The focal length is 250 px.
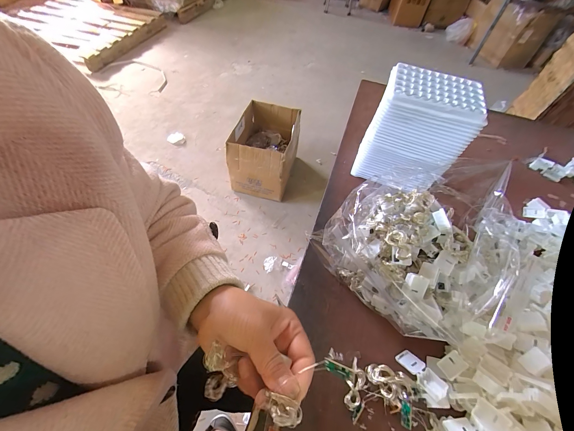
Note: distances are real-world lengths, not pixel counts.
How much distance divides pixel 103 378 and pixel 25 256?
114mm

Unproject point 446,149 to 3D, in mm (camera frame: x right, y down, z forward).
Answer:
(232, -96, 365)

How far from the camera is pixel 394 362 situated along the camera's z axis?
0.300m

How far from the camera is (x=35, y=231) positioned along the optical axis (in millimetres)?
156

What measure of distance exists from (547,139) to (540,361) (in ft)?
1.836

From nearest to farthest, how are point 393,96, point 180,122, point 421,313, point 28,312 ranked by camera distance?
point 28,312 → point 421,313 → point 393,96 → point 180,122

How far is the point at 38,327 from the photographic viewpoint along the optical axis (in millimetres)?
148

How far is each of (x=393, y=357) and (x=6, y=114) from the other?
1.346 feet

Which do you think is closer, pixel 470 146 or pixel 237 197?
pixel 470 146

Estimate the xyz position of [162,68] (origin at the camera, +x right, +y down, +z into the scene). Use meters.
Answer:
(-0.957, -1.132, 1.933)

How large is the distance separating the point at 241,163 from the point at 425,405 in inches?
41.07

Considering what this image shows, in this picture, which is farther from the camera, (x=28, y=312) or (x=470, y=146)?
(x=470, y=146)

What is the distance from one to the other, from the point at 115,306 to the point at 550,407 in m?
0.397

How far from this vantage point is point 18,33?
165 millimetres

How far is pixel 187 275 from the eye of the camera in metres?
0.261

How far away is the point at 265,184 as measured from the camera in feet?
3.980

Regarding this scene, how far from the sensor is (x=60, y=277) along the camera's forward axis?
6.41 inches

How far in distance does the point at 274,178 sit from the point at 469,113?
2.947 feet

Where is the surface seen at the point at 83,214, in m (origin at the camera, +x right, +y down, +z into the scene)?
(-0.150, -0.001, 0.184)

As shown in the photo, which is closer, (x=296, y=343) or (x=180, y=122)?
(x=296, y=343)

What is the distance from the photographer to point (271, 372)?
19.3cm

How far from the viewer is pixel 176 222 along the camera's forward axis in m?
0.304

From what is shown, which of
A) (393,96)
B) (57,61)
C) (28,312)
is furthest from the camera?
(393,96)
